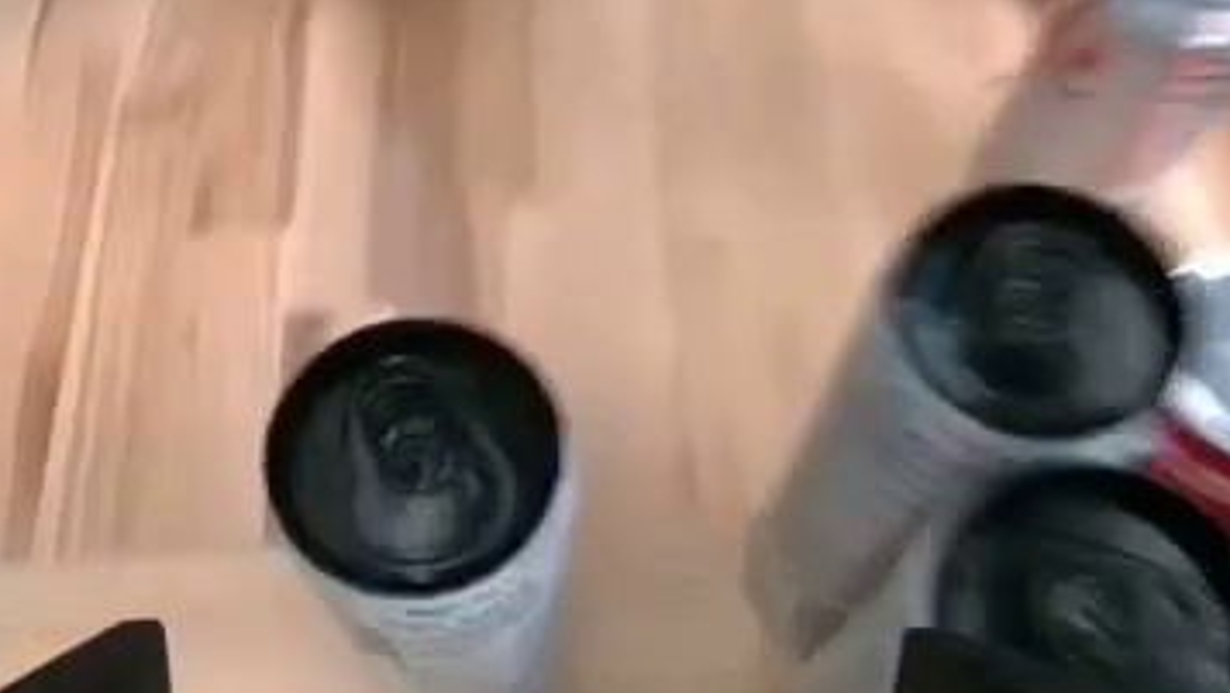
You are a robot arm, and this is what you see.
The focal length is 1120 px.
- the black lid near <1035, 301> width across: 0.05m
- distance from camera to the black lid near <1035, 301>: 0.21m
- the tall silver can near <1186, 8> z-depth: 0.33m
